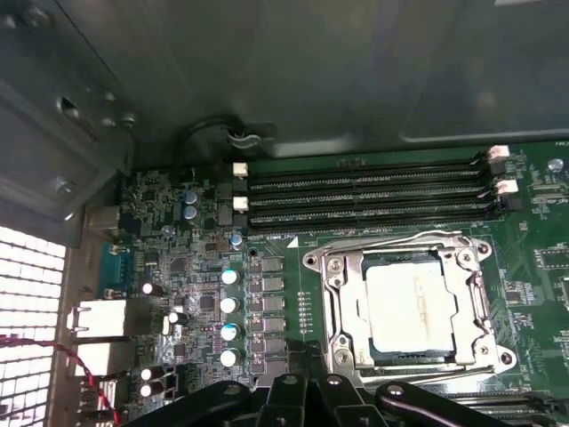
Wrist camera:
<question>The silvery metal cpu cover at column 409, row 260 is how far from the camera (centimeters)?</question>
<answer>Depth: 18.7 cm.</answer>
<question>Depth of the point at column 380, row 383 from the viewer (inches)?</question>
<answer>Roughly 6.8 in from the viewpoint.</answer>
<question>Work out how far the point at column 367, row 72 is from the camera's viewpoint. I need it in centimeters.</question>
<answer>15.0 cm.</answer>
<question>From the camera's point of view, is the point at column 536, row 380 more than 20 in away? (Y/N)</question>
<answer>N</answer>
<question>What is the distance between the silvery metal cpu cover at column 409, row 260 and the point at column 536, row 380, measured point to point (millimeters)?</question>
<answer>The distance is about 83 mm.</answer>
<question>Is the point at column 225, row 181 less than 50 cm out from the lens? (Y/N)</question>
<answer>Y</answer>
